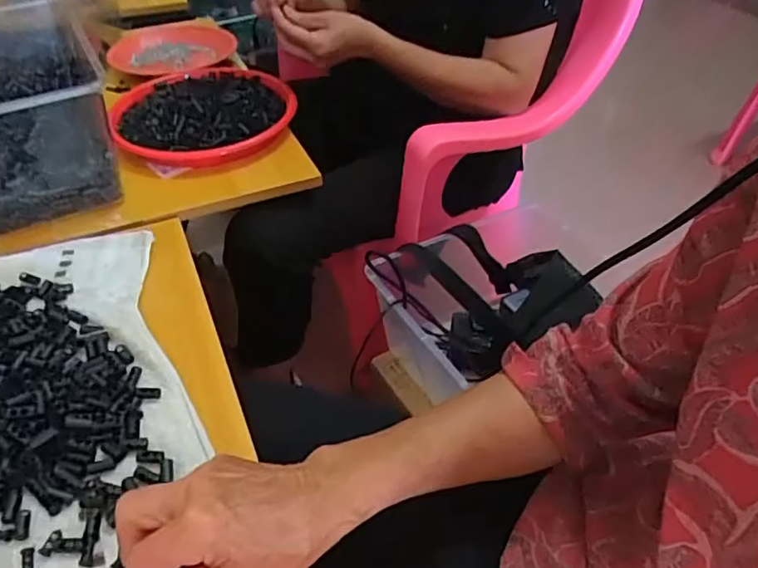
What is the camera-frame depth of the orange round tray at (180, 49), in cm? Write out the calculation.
Edge pixels: (106, 60), (235, 36)
Real span parallel to the image plane ≈ 21.4 cm
Span in pixels = √((235 − 106)² + (60 − 36)²) = 131 px
Focal length ≈ 580 px
Distance = focal length × real span / span in pixels = 580 × 21.4 / 131 = 94.7 cm
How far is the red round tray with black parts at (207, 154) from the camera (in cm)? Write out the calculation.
Edge pixels: (111, 134), (297, 102)
Real span parallel to the image plane ≈ 25.2 cm
Span in pixels = √((297 − 111)² + (134 − 102)²) = 189 px
Distance = focal length × real span / span in pixels = 580 × 25.2 / 189 = 77.3 cm
